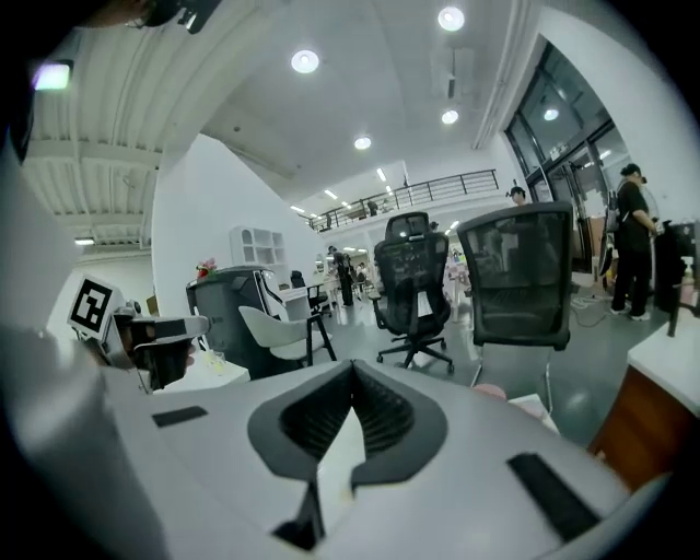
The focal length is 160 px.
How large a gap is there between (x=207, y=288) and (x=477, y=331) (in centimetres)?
177.8

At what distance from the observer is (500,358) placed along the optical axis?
3.220 feet

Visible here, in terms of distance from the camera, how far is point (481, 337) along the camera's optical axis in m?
0.68

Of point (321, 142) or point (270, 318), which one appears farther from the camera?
point (321, 142)

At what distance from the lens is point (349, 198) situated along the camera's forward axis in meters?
6.88

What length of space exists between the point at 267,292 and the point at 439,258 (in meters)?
1.38

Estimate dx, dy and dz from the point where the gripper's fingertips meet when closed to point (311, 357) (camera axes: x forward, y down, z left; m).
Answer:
(0.827, 0.421, 0.252)

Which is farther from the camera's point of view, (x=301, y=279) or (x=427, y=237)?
(x=301, y=279)

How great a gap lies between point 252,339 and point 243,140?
629.0 centimetres

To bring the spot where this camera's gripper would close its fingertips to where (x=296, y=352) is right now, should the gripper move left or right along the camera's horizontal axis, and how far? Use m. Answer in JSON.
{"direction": "left", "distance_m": 0.355}

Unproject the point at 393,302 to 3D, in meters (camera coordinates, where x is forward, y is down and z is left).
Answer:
(1.145, 0.165, -0.278)

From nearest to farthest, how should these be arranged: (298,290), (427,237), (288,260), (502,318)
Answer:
1. (502,318)
2. (427,237)
3. (298,290)
4. (288,260)

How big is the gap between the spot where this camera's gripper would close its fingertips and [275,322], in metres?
0.87

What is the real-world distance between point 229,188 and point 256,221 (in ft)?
2.54

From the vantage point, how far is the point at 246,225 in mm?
2558

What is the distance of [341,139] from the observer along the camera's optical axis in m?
4.63

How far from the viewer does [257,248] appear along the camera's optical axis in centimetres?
253.4

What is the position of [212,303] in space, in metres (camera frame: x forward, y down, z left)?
(1.002, 0.181, 1.046)

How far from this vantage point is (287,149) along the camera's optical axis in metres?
4.67

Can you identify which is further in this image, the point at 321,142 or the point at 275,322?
the point at 321,142

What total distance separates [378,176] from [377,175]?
0.06 metres

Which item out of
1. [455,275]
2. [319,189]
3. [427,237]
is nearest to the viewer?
[427,237]

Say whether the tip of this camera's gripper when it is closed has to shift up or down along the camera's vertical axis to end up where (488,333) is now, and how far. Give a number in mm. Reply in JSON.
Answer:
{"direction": "down", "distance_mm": 210}

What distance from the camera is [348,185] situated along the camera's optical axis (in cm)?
650.8

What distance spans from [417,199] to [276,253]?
4.88m

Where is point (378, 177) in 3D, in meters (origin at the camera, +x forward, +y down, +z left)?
(6.087, -4.135, -1.021)

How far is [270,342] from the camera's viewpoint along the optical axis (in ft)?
2.87
